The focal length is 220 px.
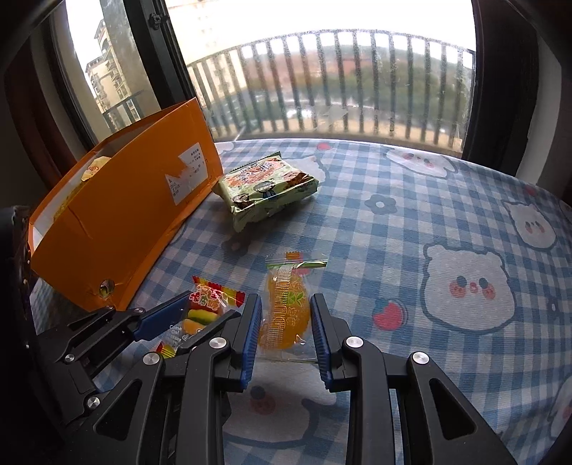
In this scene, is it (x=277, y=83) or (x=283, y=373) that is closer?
(x=283, y=373)

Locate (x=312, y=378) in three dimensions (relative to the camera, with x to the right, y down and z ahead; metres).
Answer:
(0.017, 0.081, 0.115)

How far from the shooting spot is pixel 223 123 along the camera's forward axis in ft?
6.221

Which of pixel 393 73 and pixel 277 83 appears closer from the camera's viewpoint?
pixel 393 73

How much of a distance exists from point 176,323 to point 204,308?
2.4 centimetres

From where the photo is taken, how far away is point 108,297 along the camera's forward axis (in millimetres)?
141

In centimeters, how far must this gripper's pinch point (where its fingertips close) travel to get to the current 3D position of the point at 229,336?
5.1

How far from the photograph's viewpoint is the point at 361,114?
152.2cm

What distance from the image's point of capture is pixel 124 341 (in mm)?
99

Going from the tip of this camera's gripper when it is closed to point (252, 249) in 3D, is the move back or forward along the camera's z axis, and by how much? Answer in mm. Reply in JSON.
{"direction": "forward", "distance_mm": 59}

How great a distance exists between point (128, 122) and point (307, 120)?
6.336 feet

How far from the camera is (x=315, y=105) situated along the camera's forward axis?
1.598 meters

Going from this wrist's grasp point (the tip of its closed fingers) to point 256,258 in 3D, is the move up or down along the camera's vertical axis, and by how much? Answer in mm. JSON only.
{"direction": "up", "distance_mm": 26}

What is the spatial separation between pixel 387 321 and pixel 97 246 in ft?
0.711

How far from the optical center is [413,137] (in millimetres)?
1470

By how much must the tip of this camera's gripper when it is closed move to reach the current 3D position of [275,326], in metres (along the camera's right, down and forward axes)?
(-0.006, 0.004, -0.024)

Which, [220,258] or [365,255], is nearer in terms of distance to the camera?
[365,255]

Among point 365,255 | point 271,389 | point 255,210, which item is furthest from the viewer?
point 255,210

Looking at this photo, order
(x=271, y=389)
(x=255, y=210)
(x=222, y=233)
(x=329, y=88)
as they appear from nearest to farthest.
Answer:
(x=271, y=389) < (x=255, y=210) < (x=222, y=233) < (x=329, y=88)

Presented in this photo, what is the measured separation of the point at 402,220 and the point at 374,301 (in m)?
0.084

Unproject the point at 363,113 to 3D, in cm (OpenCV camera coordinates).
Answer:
(65.1, -109.1, 150.9)

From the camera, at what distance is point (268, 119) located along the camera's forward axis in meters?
1.821

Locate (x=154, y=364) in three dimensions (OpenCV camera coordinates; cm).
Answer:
(-4.7, 4.3, 6.1)

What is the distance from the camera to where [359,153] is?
0.255m

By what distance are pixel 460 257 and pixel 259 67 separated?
2.005m

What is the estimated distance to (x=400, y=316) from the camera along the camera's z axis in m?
0.129

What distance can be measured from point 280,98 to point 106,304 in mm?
1999
